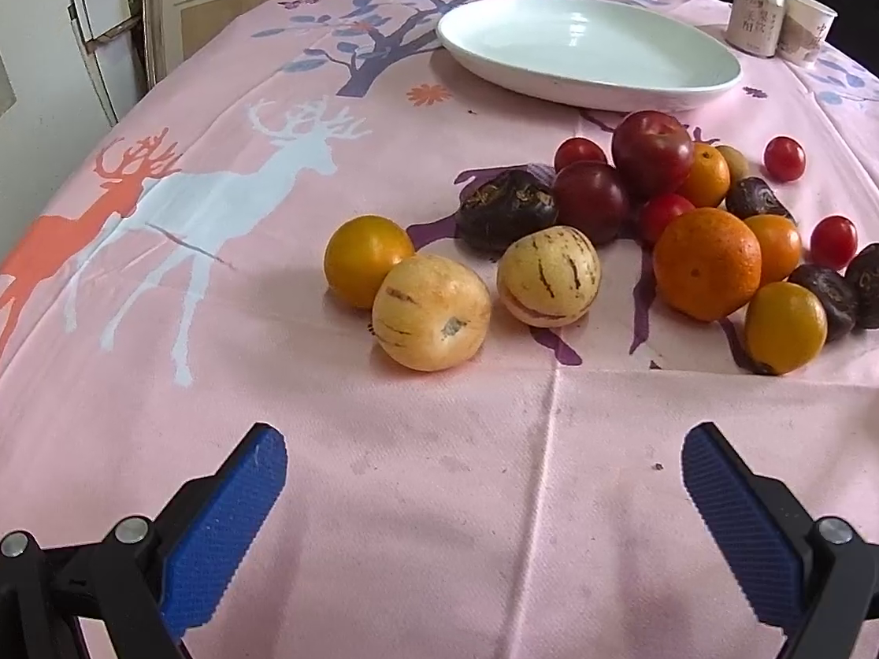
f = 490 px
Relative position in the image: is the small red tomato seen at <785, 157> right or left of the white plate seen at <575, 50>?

right

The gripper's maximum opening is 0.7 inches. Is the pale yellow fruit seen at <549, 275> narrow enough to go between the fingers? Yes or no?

No.

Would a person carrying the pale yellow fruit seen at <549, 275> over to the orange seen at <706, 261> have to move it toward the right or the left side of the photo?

right

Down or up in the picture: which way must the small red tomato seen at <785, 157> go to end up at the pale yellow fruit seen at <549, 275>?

down

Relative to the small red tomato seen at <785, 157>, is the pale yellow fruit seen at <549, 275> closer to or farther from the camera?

closer

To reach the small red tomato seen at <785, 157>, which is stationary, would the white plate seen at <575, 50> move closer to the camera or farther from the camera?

closer

